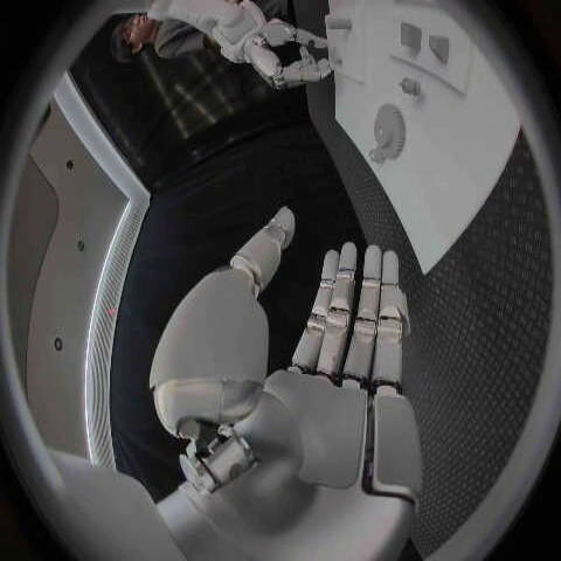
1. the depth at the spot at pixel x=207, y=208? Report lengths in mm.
It's about 1122 millimeters away.
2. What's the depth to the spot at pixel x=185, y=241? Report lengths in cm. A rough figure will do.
It's 108 centimeters away.
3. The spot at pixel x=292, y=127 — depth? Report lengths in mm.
It's roughly 1231 millimeters from the lens.
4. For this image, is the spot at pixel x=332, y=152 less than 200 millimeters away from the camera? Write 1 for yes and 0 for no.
0
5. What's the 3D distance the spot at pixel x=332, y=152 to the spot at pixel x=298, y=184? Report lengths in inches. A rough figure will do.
Looks like 26 inches.
